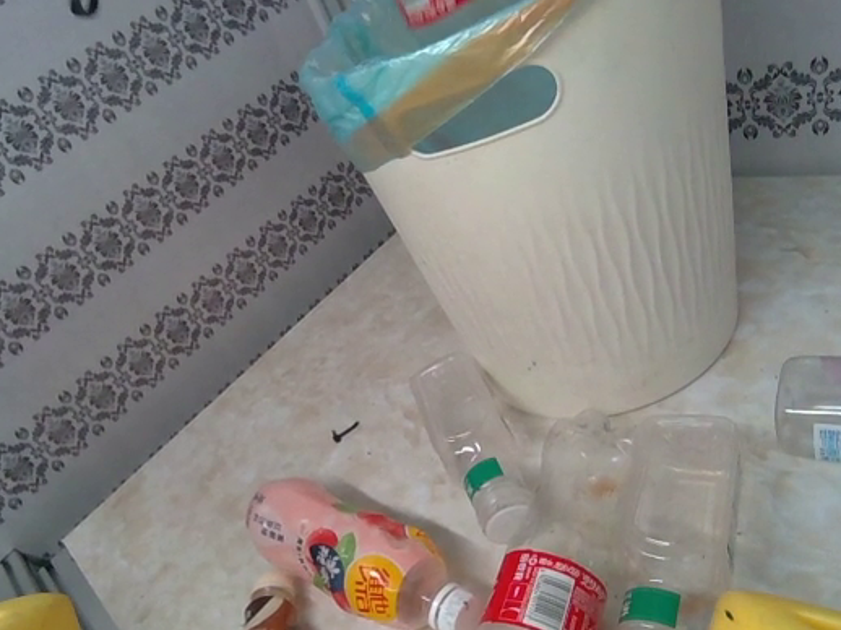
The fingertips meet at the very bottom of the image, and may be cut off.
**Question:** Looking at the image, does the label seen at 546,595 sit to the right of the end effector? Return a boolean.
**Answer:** true

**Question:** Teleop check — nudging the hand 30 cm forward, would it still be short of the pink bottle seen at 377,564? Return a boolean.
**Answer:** false

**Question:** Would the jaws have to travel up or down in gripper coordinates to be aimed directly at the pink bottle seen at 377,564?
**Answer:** down

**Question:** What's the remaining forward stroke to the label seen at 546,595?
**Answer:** 187 mm

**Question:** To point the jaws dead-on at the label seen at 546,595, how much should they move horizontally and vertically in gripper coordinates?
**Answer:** right: 83 mm; down: 176 mm

